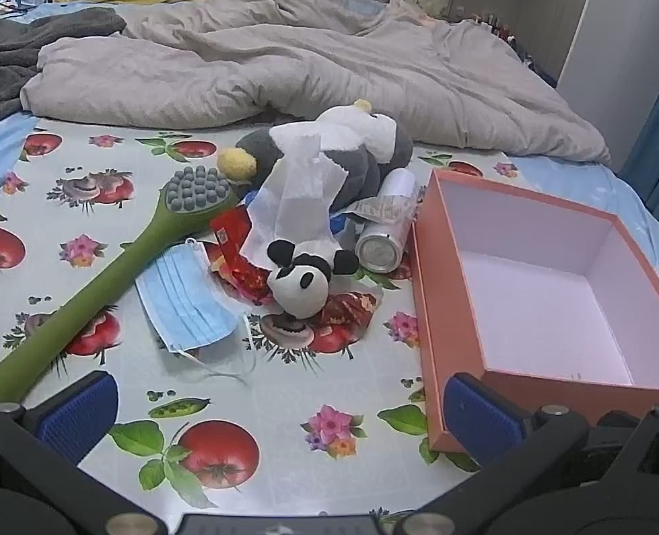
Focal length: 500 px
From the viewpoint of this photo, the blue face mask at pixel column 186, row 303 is 533 millimeters away.
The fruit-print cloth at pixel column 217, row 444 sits 414 millimeters from the camera.
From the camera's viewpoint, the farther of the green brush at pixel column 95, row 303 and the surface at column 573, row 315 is the surface at column 573, row 315.
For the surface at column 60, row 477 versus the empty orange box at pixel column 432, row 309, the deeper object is the empty orange box at pixel column 432, row 309.
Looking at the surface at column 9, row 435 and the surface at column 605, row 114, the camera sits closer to the surface at column 9, row 435.
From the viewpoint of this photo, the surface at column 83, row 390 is 114 millimeters away.
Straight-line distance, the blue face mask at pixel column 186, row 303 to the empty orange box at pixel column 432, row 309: 267 millimeters.
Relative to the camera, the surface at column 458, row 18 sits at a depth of 2135 millimeters.
